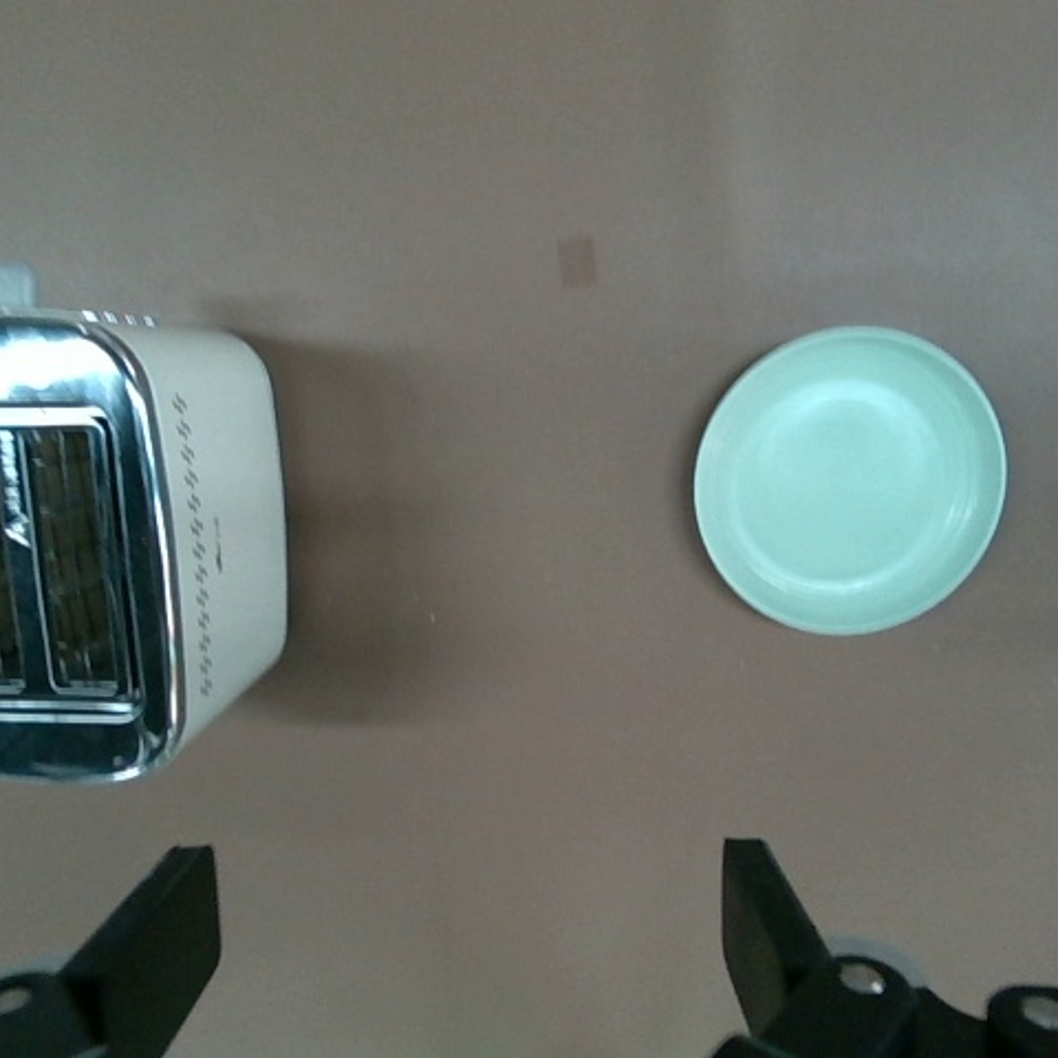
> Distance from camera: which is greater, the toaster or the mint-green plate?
the mint-green plate
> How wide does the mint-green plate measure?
7.9 in
